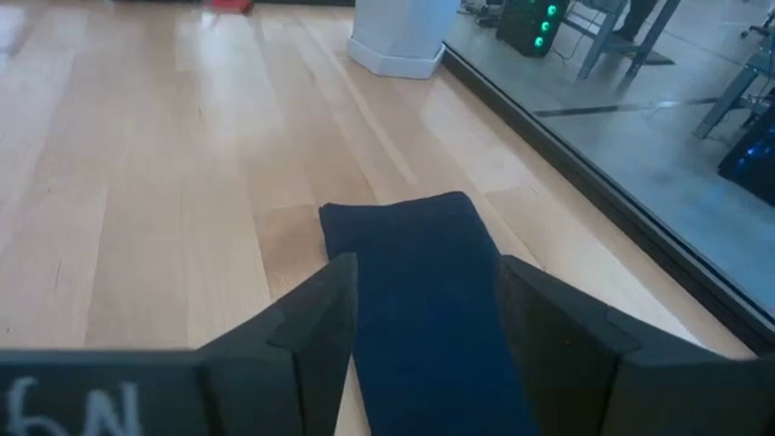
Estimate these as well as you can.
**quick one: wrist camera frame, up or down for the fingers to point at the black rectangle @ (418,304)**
Down.

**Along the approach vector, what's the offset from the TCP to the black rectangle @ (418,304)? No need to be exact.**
10 cm.

